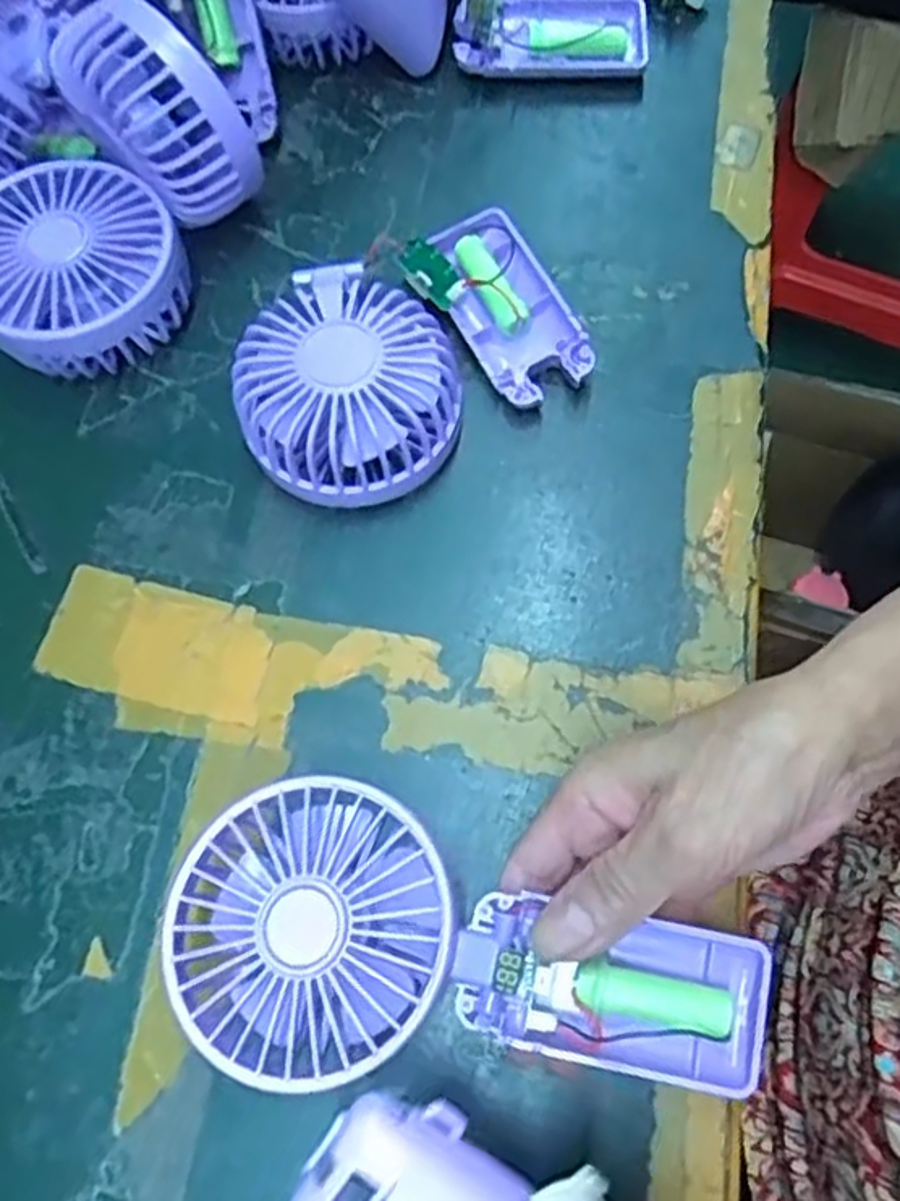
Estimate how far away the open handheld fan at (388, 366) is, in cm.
37.7
